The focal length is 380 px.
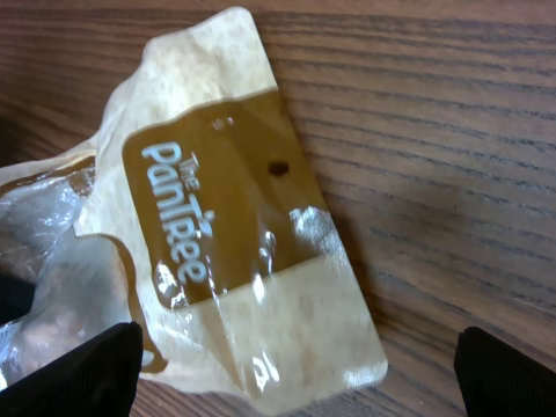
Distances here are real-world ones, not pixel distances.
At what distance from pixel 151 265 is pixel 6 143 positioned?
0.154 m

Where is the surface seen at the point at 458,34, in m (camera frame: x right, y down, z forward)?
(0.068, -0.066, 0.137)

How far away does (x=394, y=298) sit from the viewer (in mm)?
139

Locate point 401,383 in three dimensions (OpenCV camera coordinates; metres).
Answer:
(0.046, 0.065, 0.136)

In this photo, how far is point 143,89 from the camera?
0.502ft

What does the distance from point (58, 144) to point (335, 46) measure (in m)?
0.157

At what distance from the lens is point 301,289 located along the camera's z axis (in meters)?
0.130

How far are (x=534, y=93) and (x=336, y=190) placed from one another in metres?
0.079

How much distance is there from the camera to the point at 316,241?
0.132 metres

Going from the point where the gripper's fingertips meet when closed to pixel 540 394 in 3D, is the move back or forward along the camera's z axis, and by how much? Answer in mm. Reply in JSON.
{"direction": "back", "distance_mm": 35}

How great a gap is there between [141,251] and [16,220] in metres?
0.087

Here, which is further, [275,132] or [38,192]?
[38,192]

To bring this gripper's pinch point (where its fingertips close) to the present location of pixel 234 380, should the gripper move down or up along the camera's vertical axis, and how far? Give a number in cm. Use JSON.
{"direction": "down", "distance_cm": 2.5}

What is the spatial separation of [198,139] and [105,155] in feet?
0.147

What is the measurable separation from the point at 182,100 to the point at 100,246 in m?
0.069

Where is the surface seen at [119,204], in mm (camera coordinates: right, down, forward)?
(-60, -2, 147)

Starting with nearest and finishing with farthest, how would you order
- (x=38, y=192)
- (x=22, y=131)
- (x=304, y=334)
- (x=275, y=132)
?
1. (x=304, y=334)
2. (x=275, y=132)
3. (x=38, y=192)
4. (x=22, y=131)

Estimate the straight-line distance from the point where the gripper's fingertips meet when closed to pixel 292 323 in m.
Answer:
0.034

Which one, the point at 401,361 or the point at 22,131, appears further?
the point at 22,131

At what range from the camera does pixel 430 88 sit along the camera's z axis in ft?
0.457

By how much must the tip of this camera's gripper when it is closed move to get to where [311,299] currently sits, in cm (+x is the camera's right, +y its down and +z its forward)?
(0.6, -0.3, 3.5)

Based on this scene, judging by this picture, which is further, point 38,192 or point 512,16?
point 38,192

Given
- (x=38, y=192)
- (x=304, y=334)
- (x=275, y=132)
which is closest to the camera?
(x=304, y=334)

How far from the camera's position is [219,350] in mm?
131

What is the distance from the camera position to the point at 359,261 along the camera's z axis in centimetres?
14.5

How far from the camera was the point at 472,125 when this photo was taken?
13.3 centimetres

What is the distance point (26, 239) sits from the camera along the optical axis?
0.604ft
